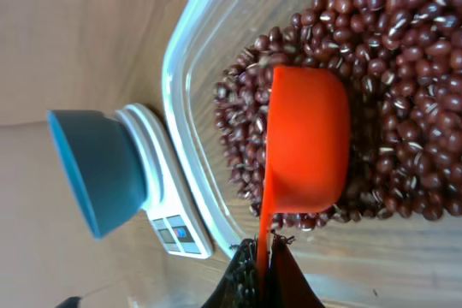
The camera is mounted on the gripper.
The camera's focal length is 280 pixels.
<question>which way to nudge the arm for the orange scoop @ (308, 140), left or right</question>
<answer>right</answer>
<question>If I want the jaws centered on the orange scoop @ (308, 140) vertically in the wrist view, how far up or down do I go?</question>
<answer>1.4 inches up</answer>
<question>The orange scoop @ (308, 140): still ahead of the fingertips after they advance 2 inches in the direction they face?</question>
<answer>no</answer>
